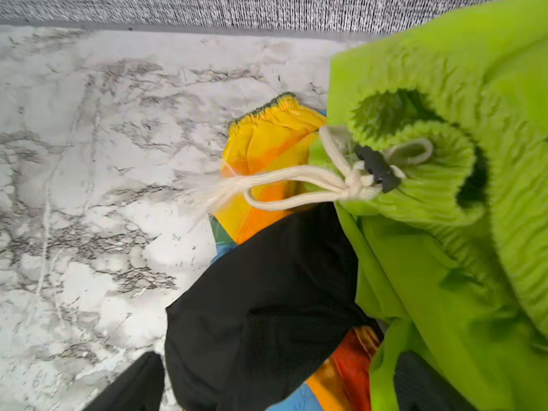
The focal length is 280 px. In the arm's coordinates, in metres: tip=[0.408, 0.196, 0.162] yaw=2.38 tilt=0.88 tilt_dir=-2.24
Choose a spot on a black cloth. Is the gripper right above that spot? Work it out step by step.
Black cloth: pixel (263, 319)
Where the gripper would land: (292, 359)
Offset right in the image ≈ -0.014 m
Offset up in the image ≈ 0.019 m
Image right, in the arm's axes = (cos(yaw), sin(yaw)) = (cos(2.38), sin(2.38)) = (-0.724, 0.690)
Image up, in the arm's axes = (-sin(yaw), cos(yaw)) = (-0.690, -0.724)
Move = offset right × image right + offset up × image up = -0.014 × (-0.724, 0.690) + 0.019 × (-0.690, -0.724) = (-0.003, -0.023) m
Goal = tip + move = (0.408, 0.196) + (-0.003, -0.023) = (0.405, 0.173) m
Length of the move = √((-0.003)² + (-0.023)²) = 0.023 m
Lined up (within 0.02 m)? 0.023 ≥ 0.02, so no
